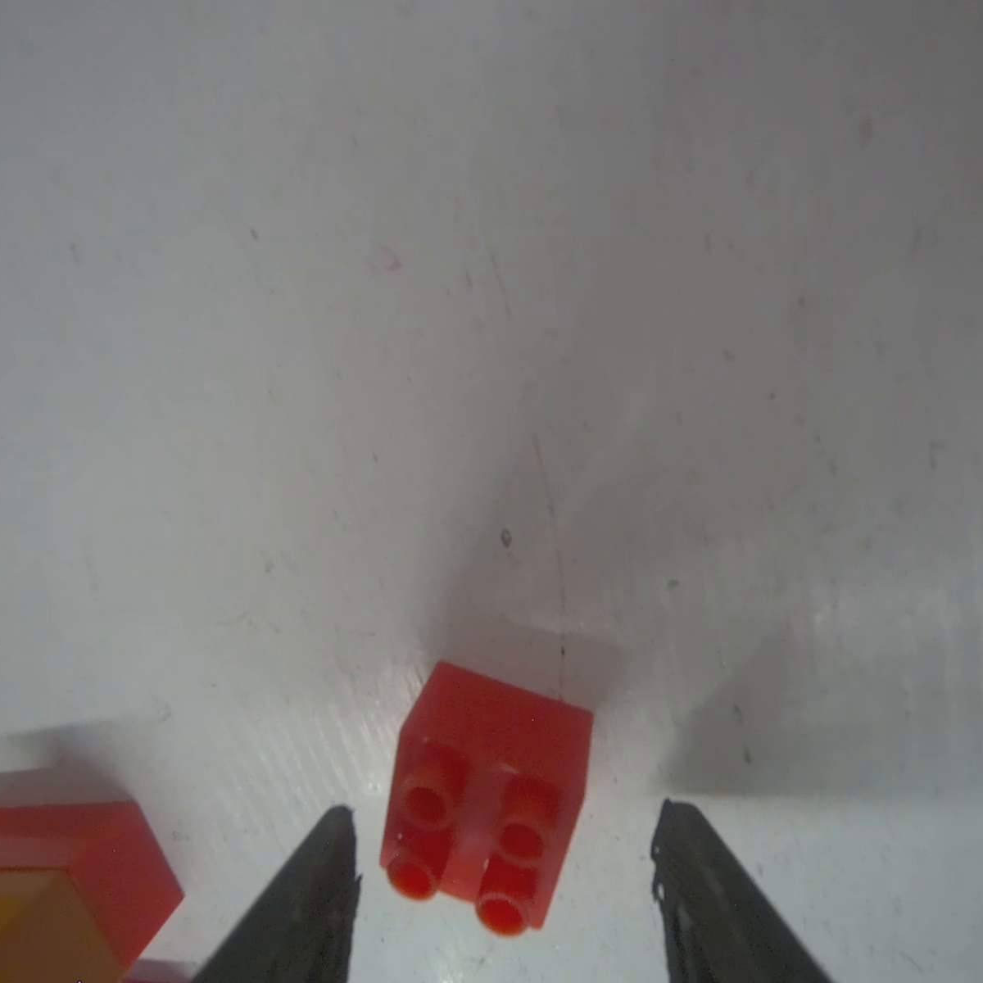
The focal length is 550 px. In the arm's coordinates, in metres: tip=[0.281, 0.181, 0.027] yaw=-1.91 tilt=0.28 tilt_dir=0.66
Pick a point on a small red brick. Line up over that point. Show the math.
Small red brick: pixel (492, 790)
Where the gripper would land: (494, 826)
Offset right in the image ~ 0.001 m
Offset up in the image ~ 0.010 m
Image right, in the arm's axes = (cos(yaw), sin(yaw)) = (cos(-1.91), sin(-1.91)) = (-0.333, -0.943)
Image up, in the arm's axes = (-sin(yaw), cos(yaw)) = (0.943, -0.333)
Move = offset right * image right + offset up * image up = 0.001 * (-0.333, -0.943) + 0.010 * (0.943, -0.333) = (0.009, -0.004) m
Goal = tip + move = (0.281, 0.181) + (0.009, -0.004) = (0.290, 0.177) m
Length of the move = sqrt(0.009**2 + (-0.004)**2) = 0.010 m
Lined up to begin with (within 0.02 m)? 0.010 < 0.02, so yes
